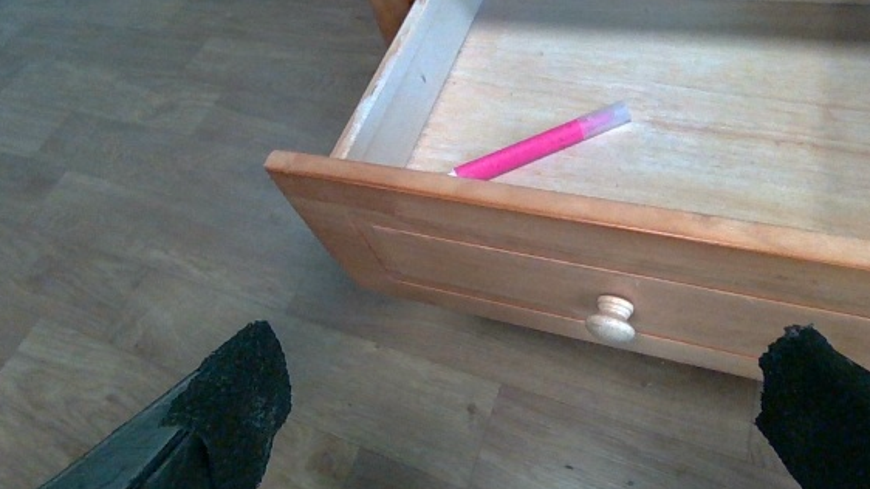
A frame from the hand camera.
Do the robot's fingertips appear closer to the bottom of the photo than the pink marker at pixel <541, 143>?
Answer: Yes.
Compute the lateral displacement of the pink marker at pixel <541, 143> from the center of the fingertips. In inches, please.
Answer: The lateral move that lines the hand up with the pink marker at pixel <541, 143> is 1.8 in right.
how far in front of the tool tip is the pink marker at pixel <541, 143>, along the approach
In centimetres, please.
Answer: Along the tool axis, the pink marker at pixel <541, 143> sits beyond the tool tip by 31.2 cm.
